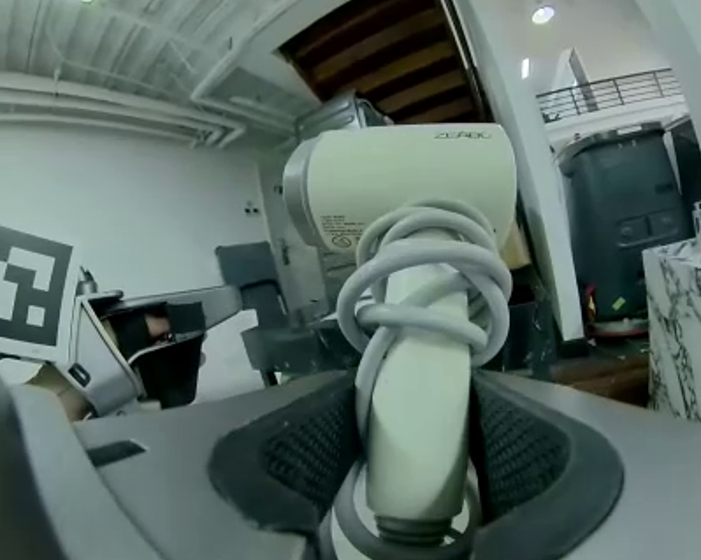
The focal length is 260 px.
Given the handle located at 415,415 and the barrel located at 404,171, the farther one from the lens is the barrel.
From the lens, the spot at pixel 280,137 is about 3.07 meters away.
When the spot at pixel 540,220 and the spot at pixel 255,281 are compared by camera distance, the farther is the spot at pixel 255,281.
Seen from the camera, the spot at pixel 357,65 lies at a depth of 1.74 meters.
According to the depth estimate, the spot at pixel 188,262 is 2.30 meters from the camera.
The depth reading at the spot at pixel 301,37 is 1.63 meters.
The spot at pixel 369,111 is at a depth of 1.45 meters.
